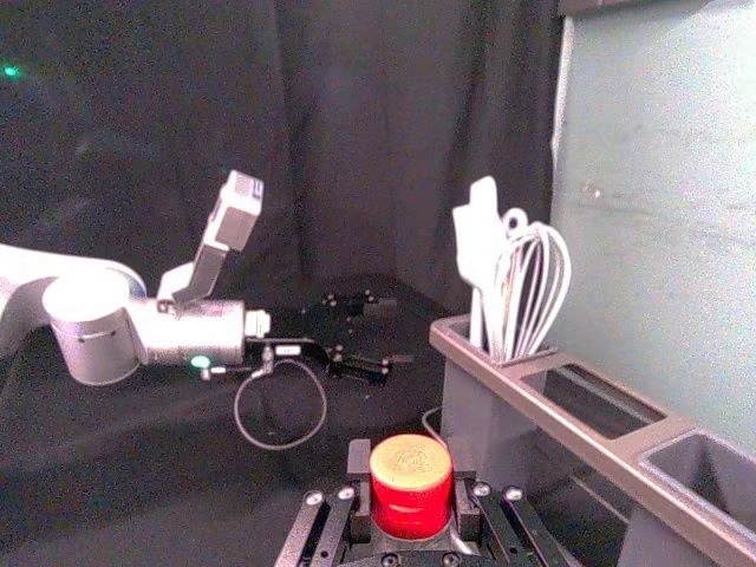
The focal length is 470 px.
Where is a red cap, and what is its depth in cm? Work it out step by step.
Pixel: (411, 484)
Endpoints: (411, 434), (411, 539)
Apparent size = 539 − 434 = 105 px
True size ≈ 2.7 cm
Depth = focal length × true size ÷ apparent size = 470 × 2.7 ÷ 105 = 12.1 cm
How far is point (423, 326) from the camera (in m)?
0.72
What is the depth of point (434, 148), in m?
0.86
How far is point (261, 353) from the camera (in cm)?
40.7
